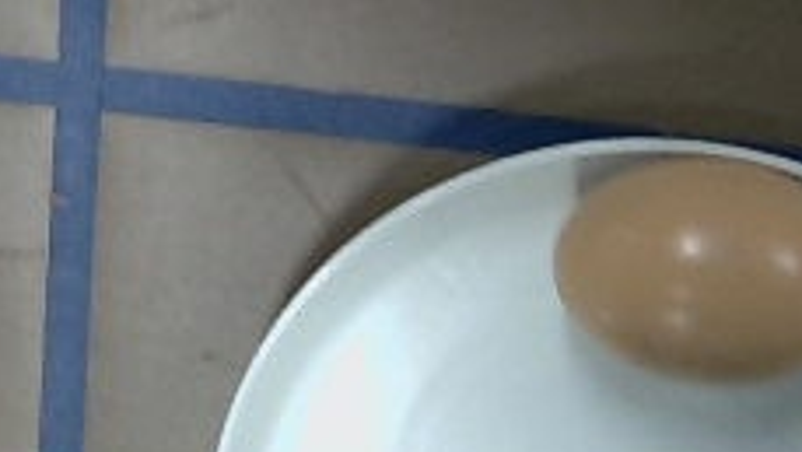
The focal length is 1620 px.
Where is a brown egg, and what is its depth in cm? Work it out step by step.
Position in the image: (709, 268)
Edges: (709, 159), (709, 376)
Apparent size = 376 − 159 = 217 px
True size ≈ 4.1 cm
Depth = focal length × true size / apparent size = 1620 × 4.1 / 217 = 30.6 cm
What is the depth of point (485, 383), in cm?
34.6
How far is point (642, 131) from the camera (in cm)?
33.5
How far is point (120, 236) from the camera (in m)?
0.351
